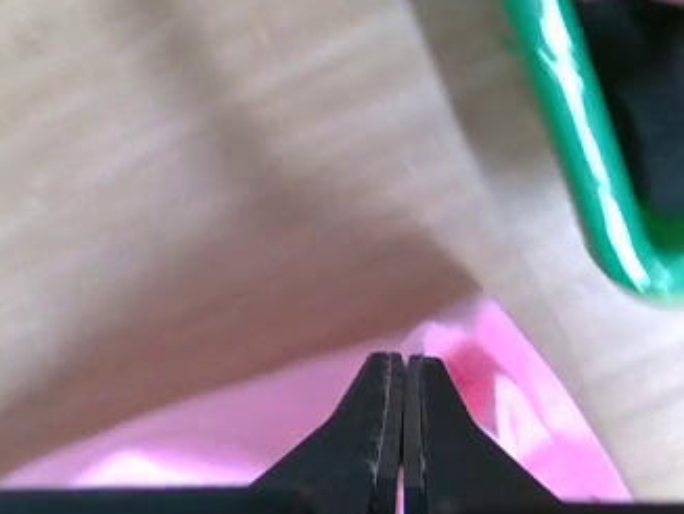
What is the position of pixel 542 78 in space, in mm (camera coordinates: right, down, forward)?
(41, -36, 164)

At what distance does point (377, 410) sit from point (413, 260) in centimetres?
13.4

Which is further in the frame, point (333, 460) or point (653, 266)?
point (653, 266)

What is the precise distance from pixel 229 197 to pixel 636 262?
115 millimetres

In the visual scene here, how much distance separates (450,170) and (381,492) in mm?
161

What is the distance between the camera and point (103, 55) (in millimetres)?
223

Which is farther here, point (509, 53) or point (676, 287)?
point (509, 53)

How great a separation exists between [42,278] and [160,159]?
4.9 cm

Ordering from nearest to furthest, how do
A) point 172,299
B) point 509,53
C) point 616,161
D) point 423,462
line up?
point 423,462 < point 616,161 < point 509,53 < point 172,299

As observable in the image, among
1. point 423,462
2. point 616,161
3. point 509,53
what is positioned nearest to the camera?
point 423,462

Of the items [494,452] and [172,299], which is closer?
[494,452]

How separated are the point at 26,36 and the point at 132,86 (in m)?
0.029

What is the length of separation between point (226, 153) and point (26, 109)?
53mm

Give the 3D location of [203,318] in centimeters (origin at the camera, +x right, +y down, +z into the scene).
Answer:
(-4.0, 1.8, 24.7)

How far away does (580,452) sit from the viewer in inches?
10.26

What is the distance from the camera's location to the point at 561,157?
172 millimetres

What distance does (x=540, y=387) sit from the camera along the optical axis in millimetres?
253

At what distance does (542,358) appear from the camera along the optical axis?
25.3 centimetres

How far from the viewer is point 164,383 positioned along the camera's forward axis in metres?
0.253

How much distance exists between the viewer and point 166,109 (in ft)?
0.745

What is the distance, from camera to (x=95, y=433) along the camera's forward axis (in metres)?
0.258

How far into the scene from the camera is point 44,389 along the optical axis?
0.827ft

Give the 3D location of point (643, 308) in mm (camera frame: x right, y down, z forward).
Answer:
(95, 16, 250)
